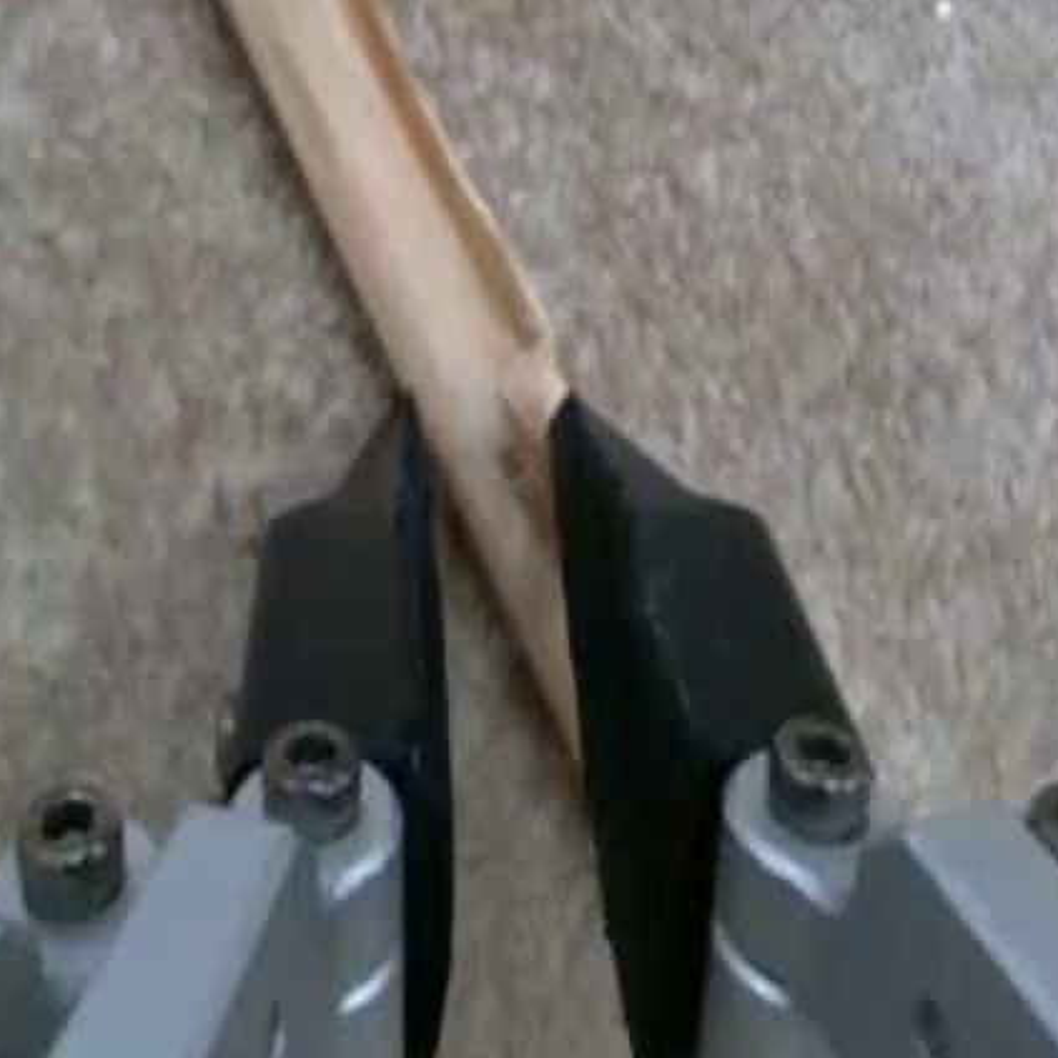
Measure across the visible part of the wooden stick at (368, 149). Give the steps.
True size ≈ 1.7 cm
Endpoints: (306, 178), (435, 118)
Size in the image = √((435 − 306)² + (178 − 118)²) = 142 px
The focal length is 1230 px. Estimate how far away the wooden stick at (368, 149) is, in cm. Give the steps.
Depth = focal length × true size ÷ size in the image = 1230 × 1.7 ÷ 142 = 14.7 cm
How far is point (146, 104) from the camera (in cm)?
14.1
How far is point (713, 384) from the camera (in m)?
0.173
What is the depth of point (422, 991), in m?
0.092
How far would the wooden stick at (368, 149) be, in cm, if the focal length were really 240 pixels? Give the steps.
Depth = focal length × true size ÷ size in the image = 240 × 1.7 ÷ 142 = 2.9 cm
